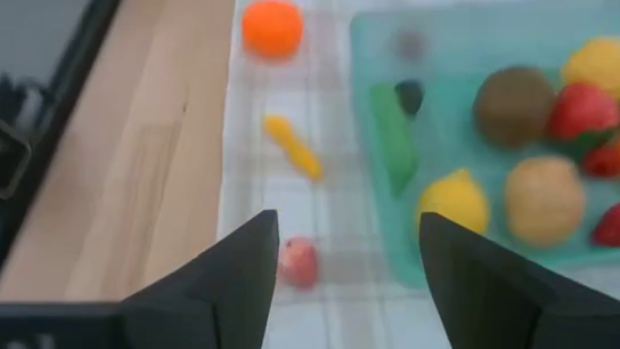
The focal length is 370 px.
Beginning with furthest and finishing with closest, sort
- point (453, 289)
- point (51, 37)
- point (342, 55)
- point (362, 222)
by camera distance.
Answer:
1. point (51, 37)
2. point (342, 55)
3. point (362, 222)
4. point (453, 289)

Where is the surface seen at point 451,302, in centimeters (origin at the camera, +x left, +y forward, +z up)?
(-3.5, 9.0, -3.1)

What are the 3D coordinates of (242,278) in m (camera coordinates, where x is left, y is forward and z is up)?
(0.013, 0.070, -0.020)

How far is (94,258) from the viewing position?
251mm

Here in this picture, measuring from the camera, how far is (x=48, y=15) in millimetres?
419

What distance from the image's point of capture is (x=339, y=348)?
0.217 metres

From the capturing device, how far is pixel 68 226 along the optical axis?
26.2cm

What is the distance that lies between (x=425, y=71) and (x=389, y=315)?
19.8 cm

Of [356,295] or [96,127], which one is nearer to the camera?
[356,295]

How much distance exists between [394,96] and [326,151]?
0.216 ft

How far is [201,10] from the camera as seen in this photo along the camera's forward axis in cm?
36.4

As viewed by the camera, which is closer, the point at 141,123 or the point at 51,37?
the point at 141,123

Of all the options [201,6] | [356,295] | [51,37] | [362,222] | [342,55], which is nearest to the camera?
[356,295]

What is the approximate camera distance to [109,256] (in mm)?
251

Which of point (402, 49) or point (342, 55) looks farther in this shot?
point (342, 55)

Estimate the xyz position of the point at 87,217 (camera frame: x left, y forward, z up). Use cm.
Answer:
(15.8, 26.5, -3.0)

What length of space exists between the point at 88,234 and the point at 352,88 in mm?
229

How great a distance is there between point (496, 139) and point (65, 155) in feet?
1.067

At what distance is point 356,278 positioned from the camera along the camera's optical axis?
0.777 feet

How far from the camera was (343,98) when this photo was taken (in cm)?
30.7

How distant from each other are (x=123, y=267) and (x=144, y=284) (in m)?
0.020

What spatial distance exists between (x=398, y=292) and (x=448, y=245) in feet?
0.510

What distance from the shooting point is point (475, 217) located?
8.44 inches
